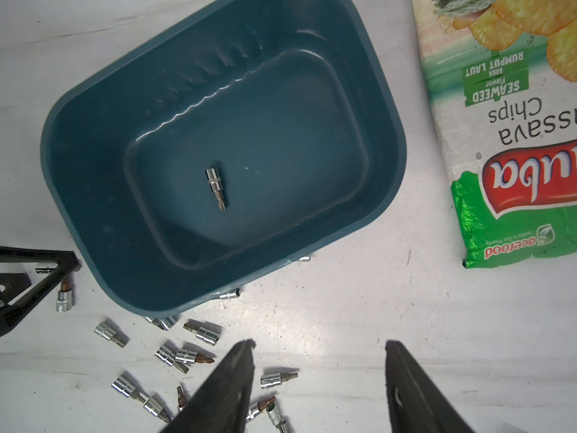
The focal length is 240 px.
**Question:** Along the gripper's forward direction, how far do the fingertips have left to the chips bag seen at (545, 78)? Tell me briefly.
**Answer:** About 16.5 cm.

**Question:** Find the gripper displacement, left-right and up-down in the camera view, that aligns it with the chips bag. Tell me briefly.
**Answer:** Approximately 18.4 cm right and 9.3 cm up.

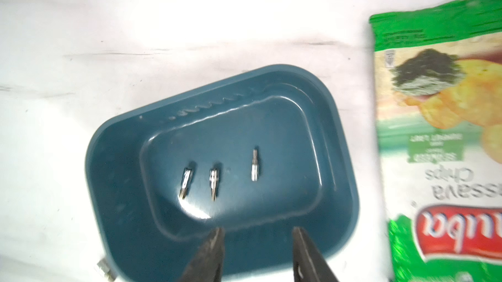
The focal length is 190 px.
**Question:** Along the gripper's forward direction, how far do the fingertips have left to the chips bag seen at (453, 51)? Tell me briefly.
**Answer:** About 13.4 cm.

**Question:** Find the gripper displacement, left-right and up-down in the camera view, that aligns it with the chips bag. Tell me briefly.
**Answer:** Approximately 18.9 cm right and 7.3 cm up.

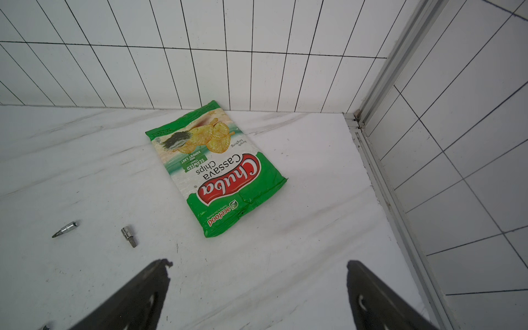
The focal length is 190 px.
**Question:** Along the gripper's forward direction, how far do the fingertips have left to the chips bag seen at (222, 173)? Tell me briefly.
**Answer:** About 26.4 cm.

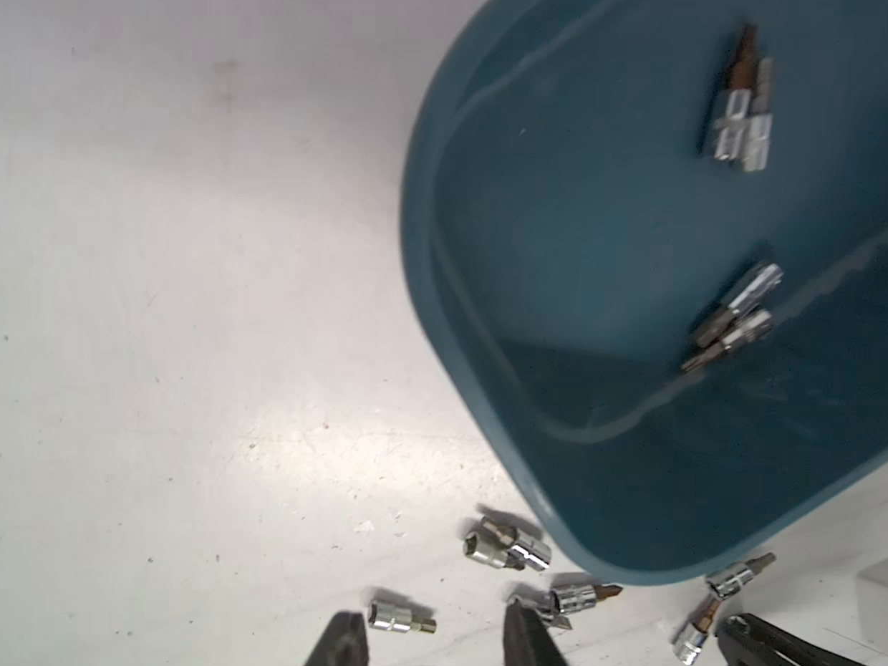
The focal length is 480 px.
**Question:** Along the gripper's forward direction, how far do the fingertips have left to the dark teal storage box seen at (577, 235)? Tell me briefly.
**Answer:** About 11.0 cm.

